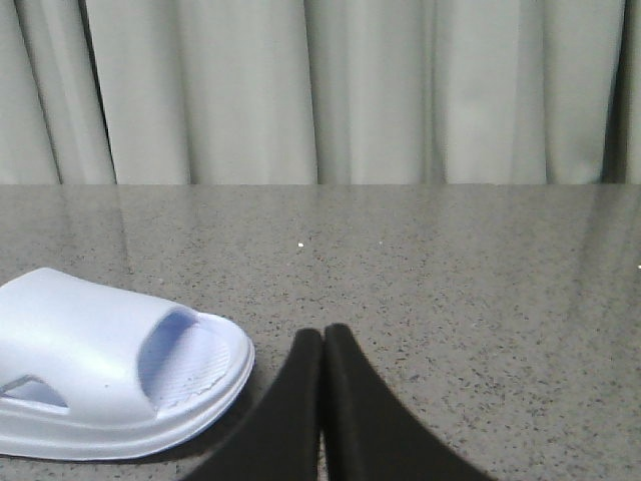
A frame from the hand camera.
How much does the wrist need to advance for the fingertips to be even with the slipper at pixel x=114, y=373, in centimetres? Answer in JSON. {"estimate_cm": 8.2}
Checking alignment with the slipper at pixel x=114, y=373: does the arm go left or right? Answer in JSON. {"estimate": "left"}
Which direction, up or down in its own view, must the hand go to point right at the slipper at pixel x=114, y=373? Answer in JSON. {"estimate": "down"}
